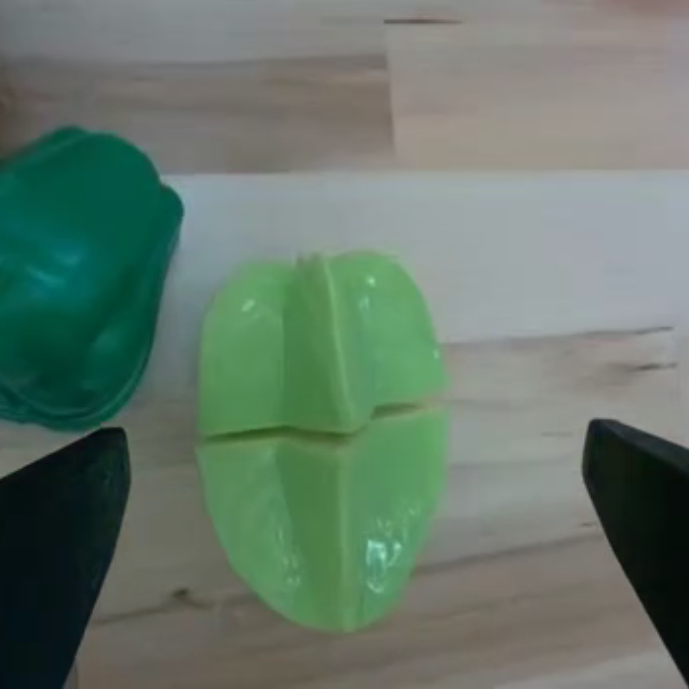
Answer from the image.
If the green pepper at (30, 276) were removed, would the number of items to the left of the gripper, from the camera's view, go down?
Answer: yes
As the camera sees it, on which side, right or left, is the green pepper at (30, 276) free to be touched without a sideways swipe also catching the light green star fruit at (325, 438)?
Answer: left
